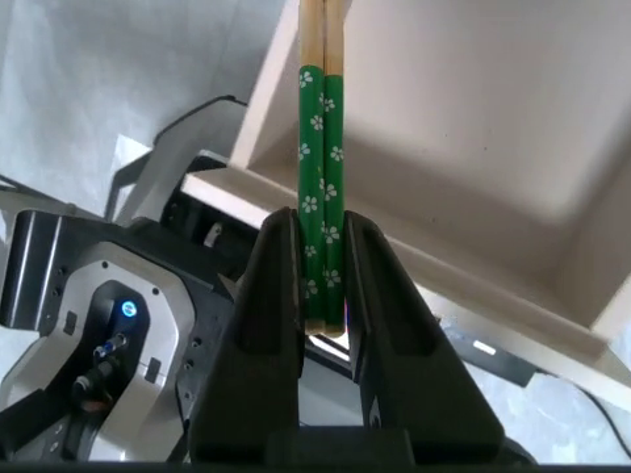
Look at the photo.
Of the spot at pixel [466, 224] and the spot at pixel [615, 272], which has the smaller depth?
(A) the spot at pixel [615, 272]
(B) the spot at pixel [466, 224]
A
Nearer to camera: the spot at pixel [577, 356], or the spot at pixel [359, 116]?
(A) the spot at pixel [359, 116]
(B) the spot at pixel [577, 356]
B
depth from camera for the spot at pixel [95, 187]
(A) 230.2 cm
(B) 107.6 cm
B
